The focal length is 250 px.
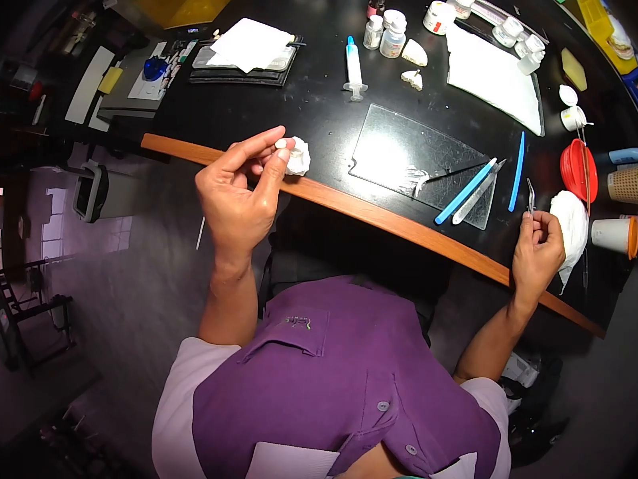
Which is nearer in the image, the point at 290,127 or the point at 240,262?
the point at 240,262

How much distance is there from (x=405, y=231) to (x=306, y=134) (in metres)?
0.17

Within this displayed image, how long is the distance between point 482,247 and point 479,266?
0.087 ft

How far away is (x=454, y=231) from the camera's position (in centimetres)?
28.1

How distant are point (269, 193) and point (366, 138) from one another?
0.488ft

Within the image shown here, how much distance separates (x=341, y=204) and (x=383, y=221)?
55mm

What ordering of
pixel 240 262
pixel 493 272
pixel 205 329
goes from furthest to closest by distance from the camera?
pixel 205 329, pixel 493 272, pixel 240 262

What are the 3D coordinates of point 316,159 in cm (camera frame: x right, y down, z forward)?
(-0.3, -9.7, 28.7)

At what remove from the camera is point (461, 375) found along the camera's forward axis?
1.135ft

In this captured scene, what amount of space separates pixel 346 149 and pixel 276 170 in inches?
4.24

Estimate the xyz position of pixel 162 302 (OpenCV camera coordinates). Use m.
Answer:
(-0.910, 0.358, 1.181)

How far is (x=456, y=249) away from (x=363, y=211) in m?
0.13

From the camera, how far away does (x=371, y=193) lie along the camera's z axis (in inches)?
11.27

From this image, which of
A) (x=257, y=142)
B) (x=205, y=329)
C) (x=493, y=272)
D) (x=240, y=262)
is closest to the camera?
(x=257, y=142)

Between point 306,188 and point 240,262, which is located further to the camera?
point 306,188

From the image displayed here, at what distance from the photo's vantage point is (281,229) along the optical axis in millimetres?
580

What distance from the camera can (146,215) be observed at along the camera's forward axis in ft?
3.49

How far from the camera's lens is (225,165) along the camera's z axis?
199 millimetres

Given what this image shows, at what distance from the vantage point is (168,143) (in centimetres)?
28.7

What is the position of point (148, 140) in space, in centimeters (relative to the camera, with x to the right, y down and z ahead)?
(-26.6, -15.7, 29.1)

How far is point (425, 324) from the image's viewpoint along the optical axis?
570 mm

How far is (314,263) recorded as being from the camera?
0.54 meters
